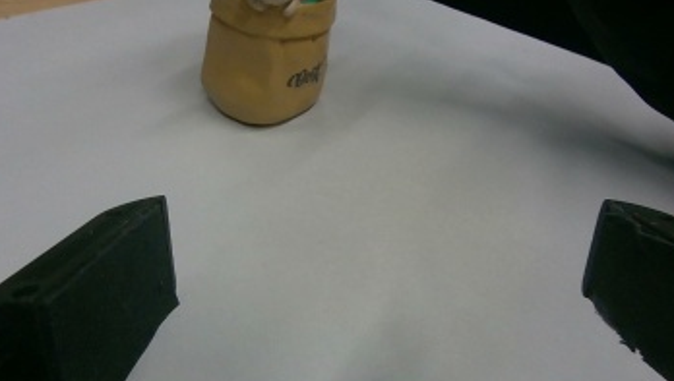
**Question:** Does the spot at [121, 188] sit beyond the 0.1 m mark from the camera?
(A) Yes
(B) No
**Answer:** A

**Question:** Which is the closer of the two, the spot at [328, 333] or the spot at [301, 211]?
(A) the spot at [301, 211]
(B) the spot at [328, 333]
**Answer:** B

**Question:** How far is the spot at [605, 360] from me, looking through this camera?
(A) 0.063 m
(B) 0.191 m
(C) 0.132 m
(D) 0.092 m
**Answer:** B

**Question:** Give me the depth of the spot at [601, 105].
(A) 0.396 m
(B) 0.269 m
(C) 0.583 m
**Answer:** A

